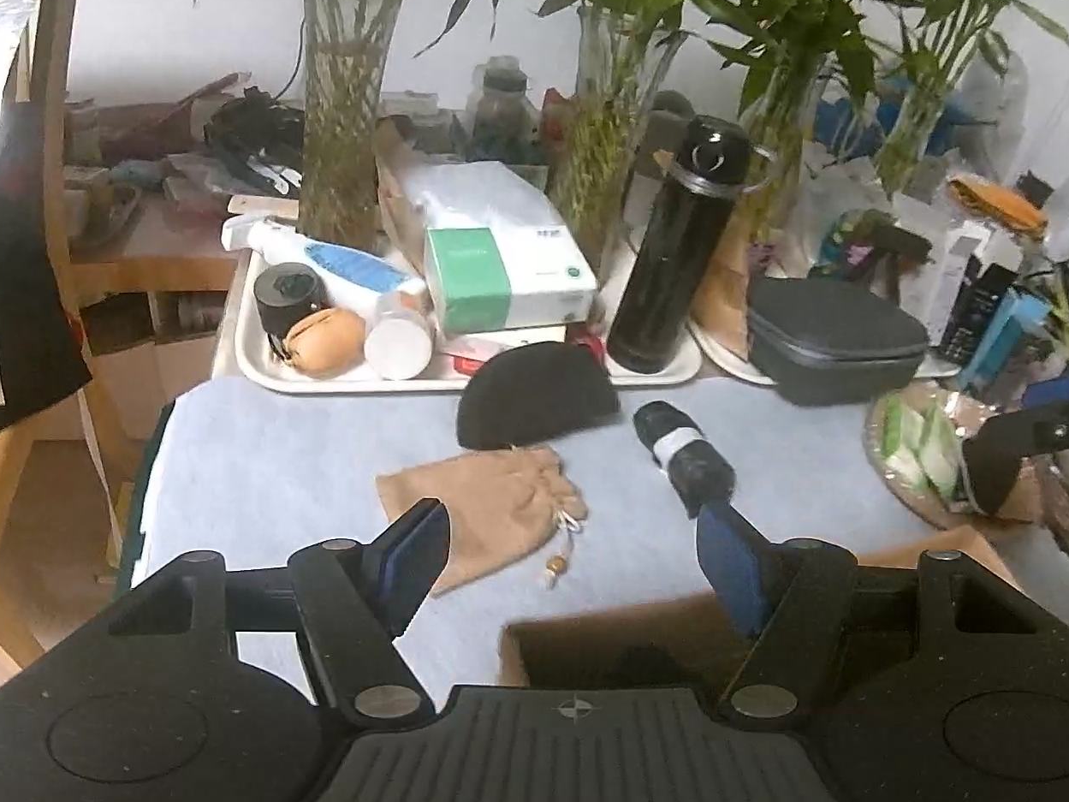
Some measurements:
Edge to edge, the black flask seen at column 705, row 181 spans 2.3 in.
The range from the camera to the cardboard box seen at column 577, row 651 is 8.3 in.
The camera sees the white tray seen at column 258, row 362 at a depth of 18.5 in.
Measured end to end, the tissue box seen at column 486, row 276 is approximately 5.5 in.
